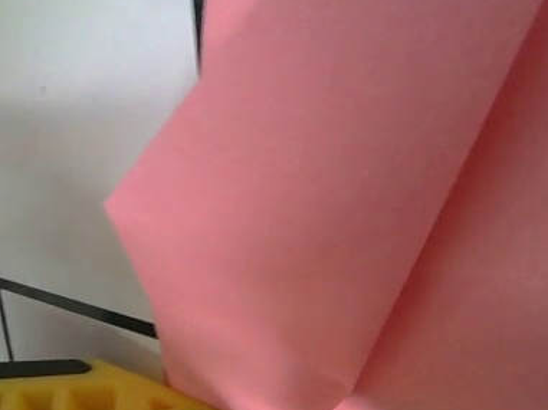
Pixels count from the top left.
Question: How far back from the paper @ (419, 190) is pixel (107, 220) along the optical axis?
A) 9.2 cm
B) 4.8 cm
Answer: B

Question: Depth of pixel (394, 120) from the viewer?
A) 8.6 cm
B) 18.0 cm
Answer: A

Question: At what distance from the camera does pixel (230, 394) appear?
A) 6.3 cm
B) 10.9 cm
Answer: B

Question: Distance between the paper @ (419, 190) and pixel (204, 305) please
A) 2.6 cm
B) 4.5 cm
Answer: B

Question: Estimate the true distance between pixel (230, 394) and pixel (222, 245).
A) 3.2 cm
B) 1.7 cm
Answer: A

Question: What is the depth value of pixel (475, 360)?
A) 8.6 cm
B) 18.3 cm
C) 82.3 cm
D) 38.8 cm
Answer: A

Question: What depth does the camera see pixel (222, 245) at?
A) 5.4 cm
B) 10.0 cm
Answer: B

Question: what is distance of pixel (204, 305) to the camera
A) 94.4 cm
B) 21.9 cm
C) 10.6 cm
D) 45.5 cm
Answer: C

